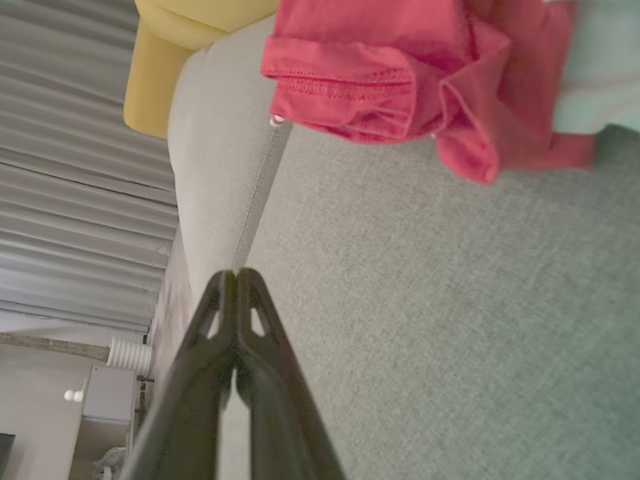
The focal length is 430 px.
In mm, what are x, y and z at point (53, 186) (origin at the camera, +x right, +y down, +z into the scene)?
(-2214, -456, 3218)

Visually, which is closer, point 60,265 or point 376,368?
point 376,368

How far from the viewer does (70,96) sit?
3049 millimetres

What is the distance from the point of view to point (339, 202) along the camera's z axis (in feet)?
0.836

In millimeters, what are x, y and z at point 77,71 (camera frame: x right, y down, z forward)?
(-1861, -1323, 3010)

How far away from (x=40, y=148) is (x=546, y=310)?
382.7 cm

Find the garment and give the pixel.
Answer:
(413, 34)

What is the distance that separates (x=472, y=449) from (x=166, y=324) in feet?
10.548

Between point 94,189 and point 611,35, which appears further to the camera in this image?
point 94,189

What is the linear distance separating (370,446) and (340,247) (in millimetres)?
101

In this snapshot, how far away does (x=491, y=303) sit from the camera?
15.4 centimetres

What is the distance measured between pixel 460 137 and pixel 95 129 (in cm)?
367.5

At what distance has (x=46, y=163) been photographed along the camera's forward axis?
3138mm

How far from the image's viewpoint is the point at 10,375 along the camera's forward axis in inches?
108.66

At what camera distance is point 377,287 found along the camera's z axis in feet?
0.668

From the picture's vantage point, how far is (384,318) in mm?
194

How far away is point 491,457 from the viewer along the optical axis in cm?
14.1

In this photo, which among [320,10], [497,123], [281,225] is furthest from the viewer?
[281,225]
